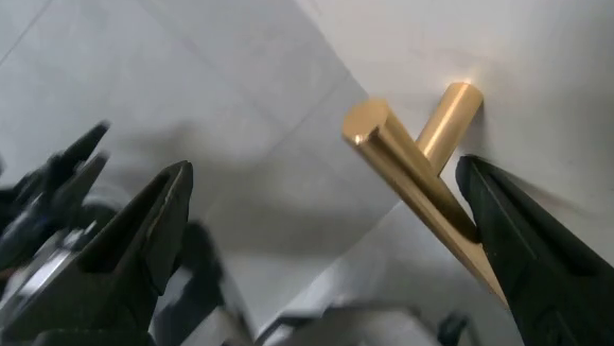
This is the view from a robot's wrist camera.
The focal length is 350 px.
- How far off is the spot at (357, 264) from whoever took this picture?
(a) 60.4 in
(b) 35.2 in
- (b) 35.2 in
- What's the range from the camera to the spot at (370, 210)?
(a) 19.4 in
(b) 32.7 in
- (b) 32.7 in
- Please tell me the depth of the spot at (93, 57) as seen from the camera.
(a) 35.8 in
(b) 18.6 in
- (b) 18.6 in
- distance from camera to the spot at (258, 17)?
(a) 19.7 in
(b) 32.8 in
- (a) 19.7 in
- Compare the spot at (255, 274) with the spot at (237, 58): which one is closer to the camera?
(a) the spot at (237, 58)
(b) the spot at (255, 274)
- (a) the spot at (237, 58)
